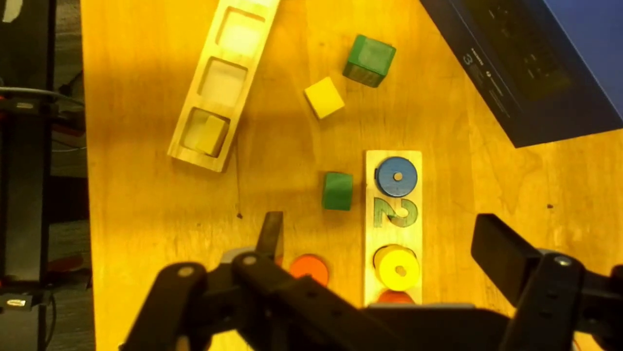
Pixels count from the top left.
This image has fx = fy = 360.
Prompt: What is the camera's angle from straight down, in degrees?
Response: around 1 degree

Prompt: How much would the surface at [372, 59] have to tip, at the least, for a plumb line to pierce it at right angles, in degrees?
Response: around 4 degrees

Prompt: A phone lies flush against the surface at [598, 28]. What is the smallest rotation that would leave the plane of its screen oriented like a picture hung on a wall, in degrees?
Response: around 85 degrees

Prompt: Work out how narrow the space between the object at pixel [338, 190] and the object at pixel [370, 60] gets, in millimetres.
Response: around 83 millimeters

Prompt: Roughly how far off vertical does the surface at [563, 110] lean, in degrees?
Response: around 1 degree

